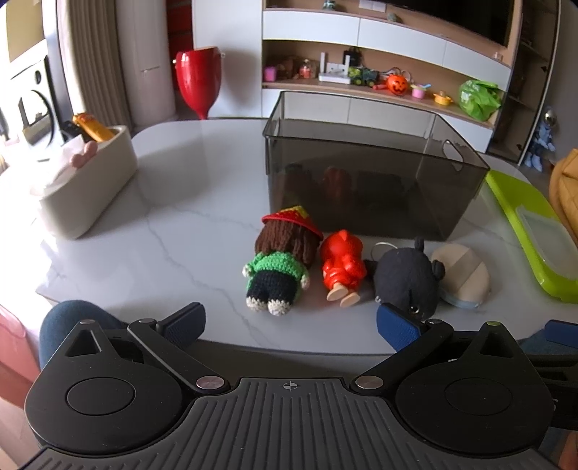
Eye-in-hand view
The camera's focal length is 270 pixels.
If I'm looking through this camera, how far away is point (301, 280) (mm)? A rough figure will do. approx. 285 mm
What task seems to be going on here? The robot seems to be about to put the soft toys on the table into the clear box.
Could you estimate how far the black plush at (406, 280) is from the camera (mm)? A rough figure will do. approx. 249 mm
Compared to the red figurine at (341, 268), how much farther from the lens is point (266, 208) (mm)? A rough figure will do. approx. 131 mm
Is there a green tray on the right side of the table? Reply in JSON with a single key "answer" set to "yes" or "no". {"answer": "yes"}
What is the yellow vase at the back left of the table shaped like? The vase-like object is red, not yellow.
